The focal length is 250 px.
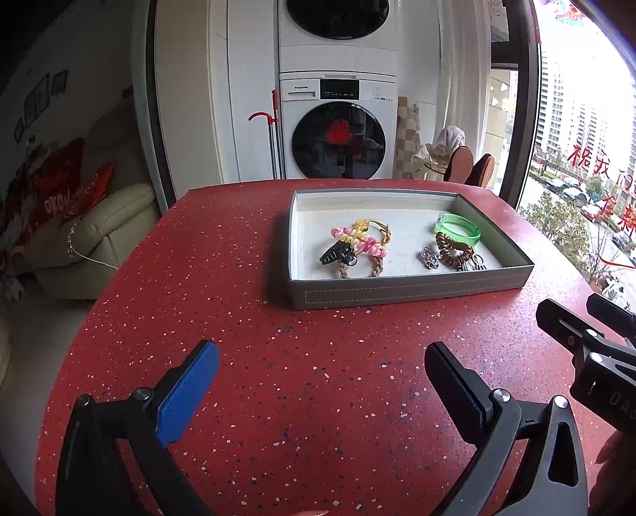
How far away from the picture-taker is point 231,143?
43.00 inches

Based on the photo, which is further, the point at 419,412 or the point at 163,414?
the point at 419,412

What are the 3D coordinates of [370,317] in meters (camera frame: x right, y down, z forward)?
(0.045, 0.042, 0.216)

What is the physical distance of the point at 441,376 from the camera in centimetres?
8.5

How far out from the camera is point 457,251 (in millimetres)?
289

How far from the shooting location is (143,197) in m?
0.874

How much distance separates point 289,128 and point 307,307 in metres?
1.159

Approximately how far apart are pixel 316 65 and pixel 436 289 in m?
1.207

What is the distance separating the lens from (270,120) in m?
0.883

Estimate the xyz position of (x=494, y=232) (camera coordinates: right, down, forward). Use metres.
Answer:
(0.253, -0.057, 0.290)

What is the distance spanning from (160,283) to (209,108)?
87.5 cm

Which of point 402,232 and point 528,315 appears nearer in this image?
point 528,315

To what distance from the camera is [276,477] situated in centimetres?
11.2

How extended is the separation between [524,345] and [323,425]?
0.674ft

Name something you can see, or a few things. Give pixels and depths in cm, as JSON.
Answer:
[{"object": "grey tray", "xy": [410, 287], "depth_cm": 21.3}, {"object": "red table", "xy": [247, 302], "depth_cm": 23.3}]

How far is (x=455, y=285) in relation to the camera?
0.711 feet

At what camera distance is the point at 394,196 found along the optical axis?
14.66 inches

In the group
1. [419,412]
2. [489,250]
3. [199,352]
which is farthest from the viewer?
[489,250]
